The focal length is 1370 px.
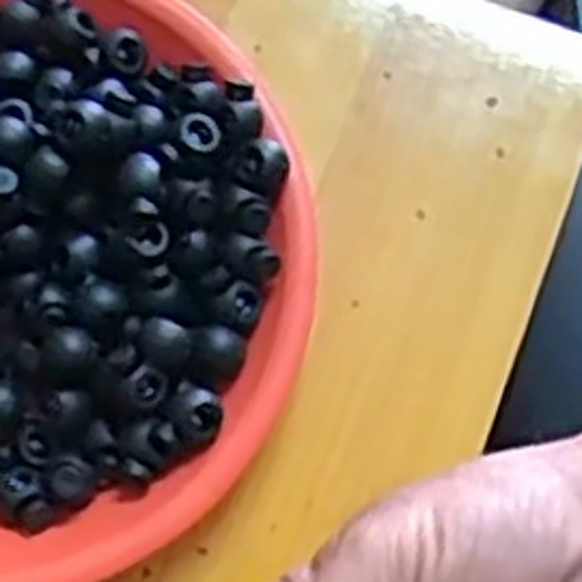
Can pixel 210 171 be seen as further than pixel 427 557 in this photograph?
Yes

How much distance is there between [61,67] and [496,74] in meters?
0.138

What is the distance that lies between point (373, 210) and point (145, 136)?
77mm

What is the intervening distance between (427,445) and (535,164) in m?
0.098

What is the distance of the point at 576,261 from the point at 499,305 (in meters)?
0.040

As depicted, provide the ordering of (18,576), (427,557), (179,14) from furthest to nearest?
(179,14) > (18,576) > (427,557)

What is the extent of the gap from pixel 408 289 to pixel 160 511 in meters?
0.107

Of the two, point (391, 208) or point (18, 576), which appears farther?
point (391, 208)

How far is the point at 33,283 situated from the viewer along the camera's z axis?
15.83 inches

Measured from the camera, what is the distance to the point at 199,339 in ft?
1.273

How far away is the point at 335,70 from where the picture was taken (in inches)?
17.47

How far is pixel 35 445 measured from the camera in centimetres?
39.1

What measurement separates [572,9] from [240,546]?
30.9 cm

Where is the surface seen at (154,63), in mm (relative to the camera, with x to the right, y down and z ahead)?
(-41, -69, 415)

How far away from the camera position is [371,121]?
0.438 meters

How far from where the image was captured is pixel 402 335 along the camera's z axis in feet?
1.382

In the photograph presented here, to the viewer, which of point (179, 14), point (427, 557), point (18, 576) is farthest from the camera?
point (179, 14)

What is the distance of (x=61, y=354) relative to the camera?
0.380 m

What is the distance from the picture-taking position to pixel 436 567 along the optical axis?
313 mm

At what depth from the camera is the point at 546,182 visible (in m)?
0.439

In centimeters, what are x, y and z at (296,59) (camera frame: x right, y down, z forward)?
(0.2, -7.5, 44.2)

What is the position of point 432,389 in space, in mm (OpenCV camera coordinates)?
(43, 30, 417)
